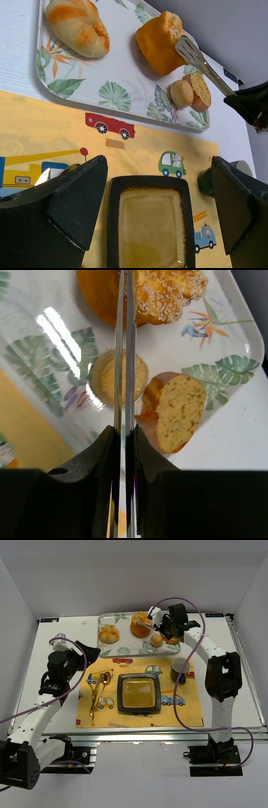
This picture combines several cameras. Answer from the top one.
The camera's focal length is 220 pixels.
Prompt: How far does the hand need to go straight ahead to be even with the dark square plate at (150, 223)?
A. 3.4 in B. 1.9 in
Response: B

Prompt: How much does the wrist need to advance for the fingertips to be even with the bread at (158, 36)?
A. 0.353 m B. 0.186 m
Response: A

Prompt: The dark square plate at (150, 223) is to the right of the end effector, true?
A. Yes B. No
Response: B

